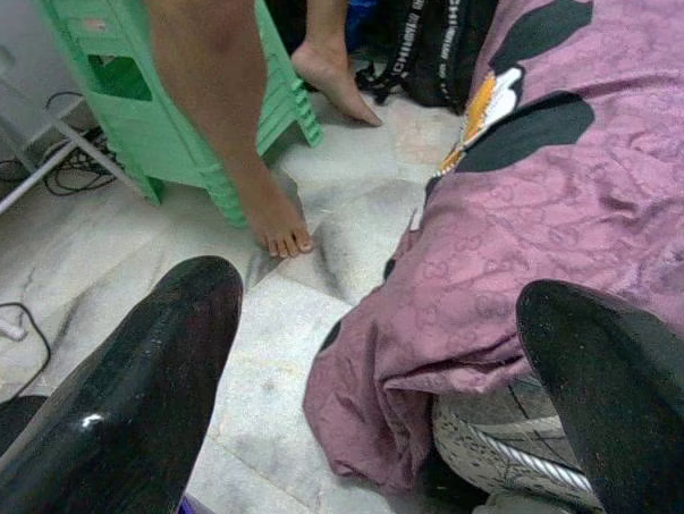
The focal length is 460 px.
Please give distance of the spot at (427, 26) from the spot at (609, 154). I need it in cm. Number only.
81.5
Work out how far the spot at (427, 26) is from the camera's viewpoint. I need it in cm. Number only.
95.7
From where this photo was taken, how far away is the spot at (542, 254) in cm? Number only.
22.9
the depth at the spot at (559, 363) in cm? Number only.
8.5
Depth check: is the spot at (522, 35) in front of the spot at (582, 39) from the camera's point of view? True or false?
False
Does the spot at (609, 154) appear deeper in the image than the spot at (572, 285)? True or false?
True
